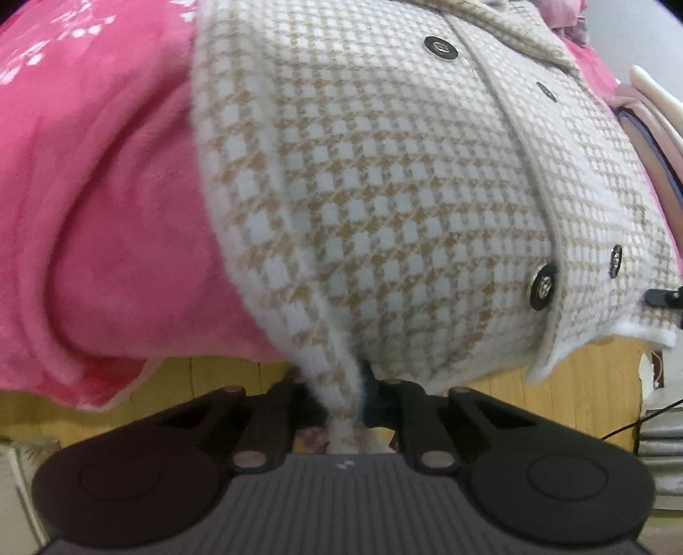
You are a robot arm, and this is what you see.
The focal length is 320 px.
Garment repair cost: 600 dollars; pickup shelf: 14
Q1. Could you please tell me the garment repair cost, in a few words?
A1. 600 dollars

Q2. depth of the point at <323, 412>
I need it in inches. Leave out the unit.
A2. 4.0

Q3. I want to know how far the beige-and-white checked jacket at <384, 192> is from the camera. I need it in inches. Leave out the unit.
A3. 4.6

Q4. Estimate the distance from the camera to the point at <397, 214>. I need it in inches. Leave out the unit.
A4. 4.7

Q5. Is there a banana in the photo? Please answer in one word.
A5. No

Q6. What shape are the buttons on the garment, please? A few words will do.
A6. Round, like discs

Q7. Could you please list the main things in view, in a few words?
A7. Checked jacket, pink blanket, black gripper, wooden floor

